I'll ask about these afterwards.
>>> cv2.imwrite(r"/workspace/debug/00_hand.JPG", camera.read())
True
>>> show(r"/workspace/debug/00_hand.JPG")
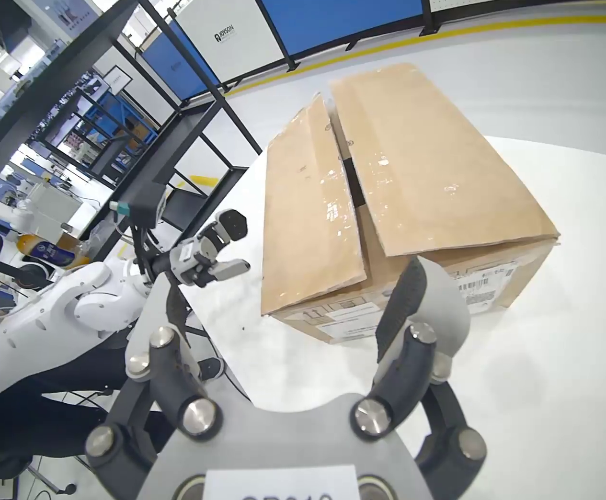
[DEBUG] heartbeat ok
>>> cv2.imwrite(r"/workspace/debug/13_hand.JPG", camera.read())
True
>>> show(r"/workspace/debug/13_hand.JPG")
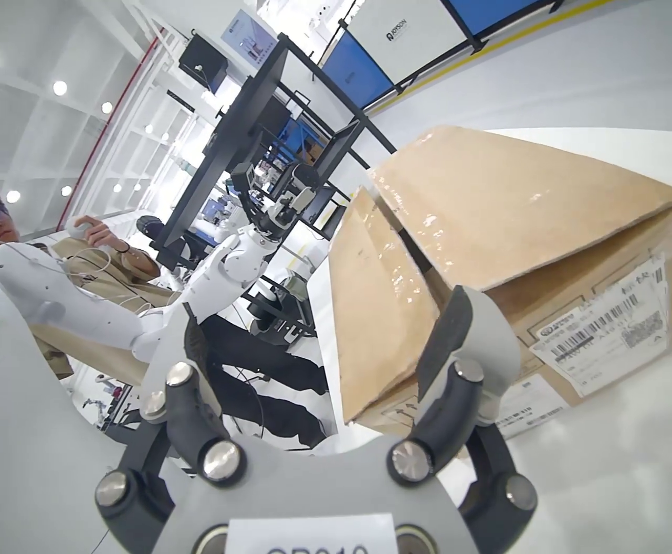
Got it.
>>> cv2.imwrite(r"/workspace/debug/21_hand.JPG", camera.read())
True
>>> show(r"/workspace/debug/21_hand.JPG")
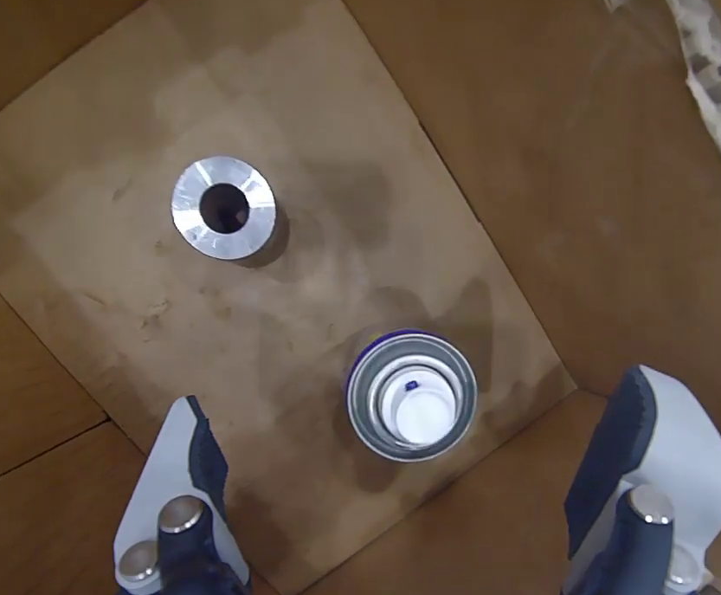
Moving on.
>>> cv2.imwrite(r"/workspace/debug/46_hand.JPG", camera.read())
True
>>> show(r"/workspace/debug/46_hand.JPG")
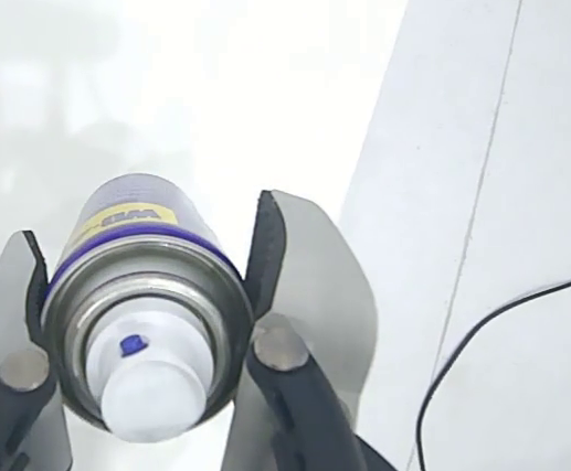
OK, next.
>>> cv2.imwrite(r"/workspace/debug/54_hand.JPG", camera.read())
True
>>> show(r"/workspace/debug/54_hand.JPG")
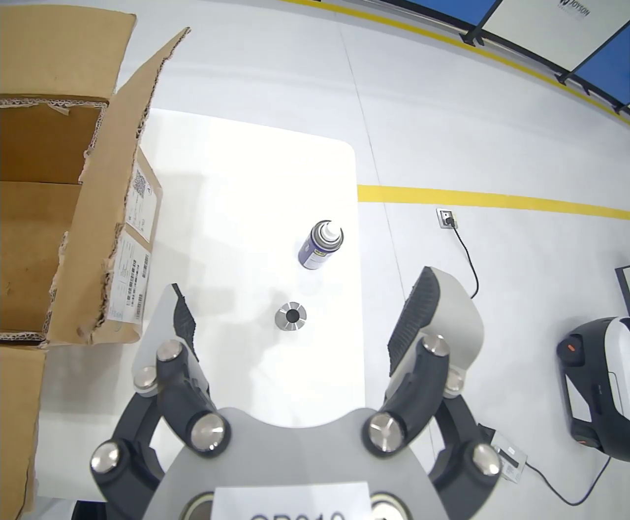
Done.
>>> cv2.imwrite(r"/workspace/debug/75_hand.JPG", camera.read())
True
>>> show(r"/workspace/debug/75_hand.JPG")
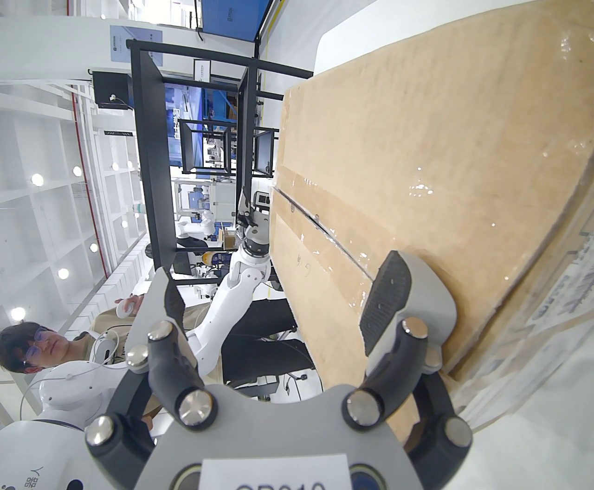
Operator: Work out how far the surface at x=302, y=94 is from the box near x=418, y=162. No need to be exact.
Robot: 18 centimetres
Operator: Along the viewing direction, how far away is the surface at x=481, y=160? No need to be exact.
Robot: 7 centimetres
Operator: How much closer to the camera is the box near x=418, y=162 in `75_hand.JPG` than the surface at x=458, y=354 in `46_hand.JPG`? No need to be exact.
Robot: 87 centimetres
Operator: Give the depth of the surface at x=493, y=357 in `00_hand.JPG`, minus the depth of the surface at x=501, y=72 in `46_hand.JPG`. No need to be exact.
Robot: -64 centimetres
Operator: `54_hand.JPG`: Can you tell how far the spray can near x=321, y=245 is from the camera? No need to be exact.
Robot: 31 centimetres
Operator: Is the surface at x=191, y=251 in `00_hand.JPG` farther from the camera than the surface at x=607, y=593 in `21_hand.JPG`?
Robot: yes
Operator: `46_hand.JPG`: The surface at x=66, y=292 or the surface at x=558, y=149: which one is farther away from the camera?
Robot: the surface at x=558, y=149
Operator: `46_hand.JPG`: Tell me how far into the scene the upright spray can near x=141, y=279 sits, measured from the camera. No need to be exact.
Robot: 9 centimetres
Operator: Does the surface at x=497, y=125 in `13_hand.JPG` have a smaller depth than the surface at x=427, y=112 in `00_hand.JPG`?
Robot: no
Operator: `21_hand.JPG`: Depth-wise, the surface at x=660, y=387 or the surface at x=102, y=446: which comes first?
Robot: the surface at x=660, y=387
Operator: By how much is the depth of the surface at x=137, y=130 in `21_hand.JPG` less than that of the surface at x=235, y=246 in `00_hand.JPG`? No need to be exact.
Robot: 34 centimetres
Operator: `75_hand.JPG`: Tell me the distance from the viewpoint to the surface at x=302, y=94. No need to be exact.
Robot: 22 centimetres
